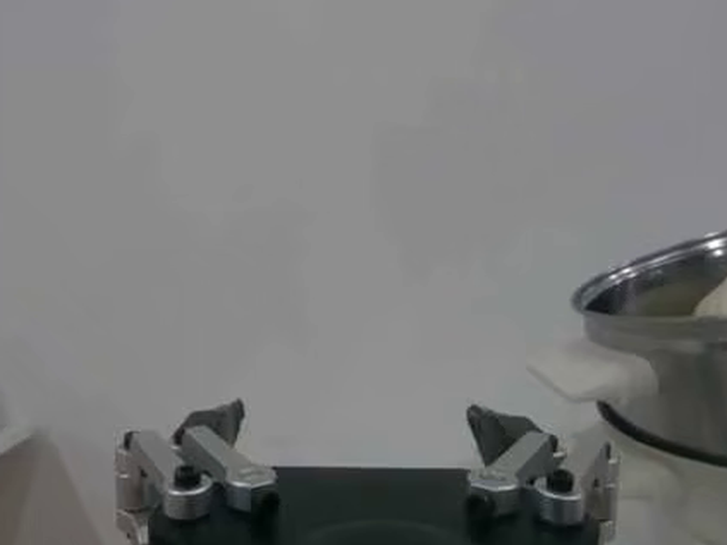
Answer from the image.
Input: Distance from camera: which is greater, pixel [420, 73] or pixel [674, 294]?
Output: pixel [420, 73]
Input: closer one? pixel [95, 73] / pixel [714, 530]
Output: pixel [714, 530]
Input: Could you check if pixel [195, 66] is closer to the camera than 100 cm? Yes or no?
Output: yes
Input: Does pixel [231, 272] lie beyond 28 cm of the camera? Yes or no?
Output: yes
Input: What is the direct line distance between pixel [231, 272] and pixel [95, 73]? Answer in cm. Roughly is fine.
Output: 28 cm
Input: Depth estimate for pixel [341, 238], please. Answer in cm. Roughly is fine.
Output: 66 cm
